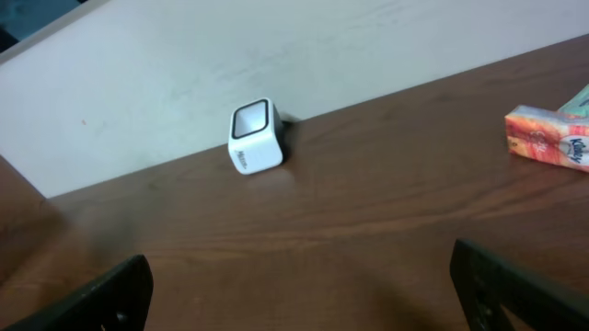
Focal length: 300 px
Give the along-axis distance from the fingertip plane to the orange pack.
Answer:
Around 19cm
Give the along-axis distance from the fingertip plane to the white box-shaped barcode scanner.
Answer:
Around 38cm
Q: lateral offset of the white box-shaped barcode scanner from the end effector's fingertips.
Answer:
Left by 6cm
